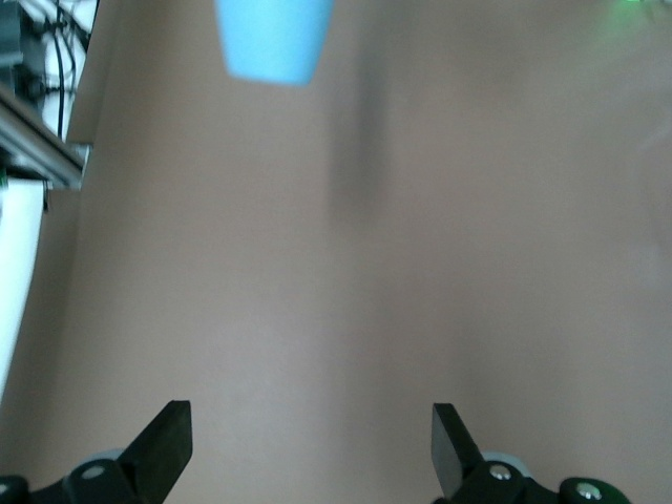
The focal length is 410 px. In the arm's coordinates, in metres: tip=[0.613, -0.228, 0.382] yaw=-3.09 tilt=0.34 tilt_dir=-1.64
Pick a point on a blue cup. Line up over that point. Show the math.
Blue cup: at (271, 37)
Where the gripper would land: (321, 376)
Offset right in the picture: about -0.031 m
Offset up in the picture: about 0.250 m
Picture right, in the arm's axes = (cos(yaw), sin(yaw)) = (cos(-3.09), sin(-3.09)) = (-0.999, -0.052)
Picture up, in the arm's axes = (-sin(yaw), cos(yaw)) = (0.052, -0.999)
Move = offset right * picture right + offset up * picture up = -0.031 * (-0.999, -0.052) + 0.250 * (0.052, -0.999) = (0.044, -0.248) m
Goal = tip + move = (0.613, -0.228) + (0.044, -0.248) = (0.657, -0.476) m
Distance to move = sqrt(0.044^2 + (-0.248)^2) = 0.252 m
Lined up already (within 0.02 m)? 0.252 >= 0.02, so no
